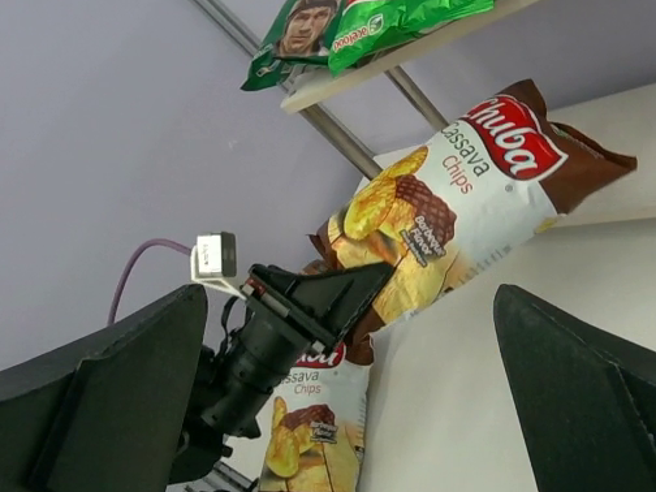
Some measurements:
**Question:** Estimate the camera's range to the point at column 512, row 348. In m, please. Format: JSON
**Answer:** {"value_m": 0.130}

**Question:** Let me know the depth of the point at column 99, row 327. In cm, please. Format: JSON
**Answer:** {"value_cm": 85.6}

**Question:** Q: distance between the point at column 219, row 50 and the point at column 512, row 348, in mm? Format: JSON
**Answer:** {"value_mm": 996}

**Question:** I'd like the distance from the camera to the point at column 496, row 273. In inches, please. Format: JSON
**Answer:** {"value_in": 27.5}

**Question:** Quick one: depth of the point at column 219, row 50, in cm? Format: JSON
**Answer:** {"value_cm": 99.8}

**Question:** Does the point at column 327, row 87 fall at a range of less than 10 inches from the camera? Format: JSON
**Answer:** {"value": false}

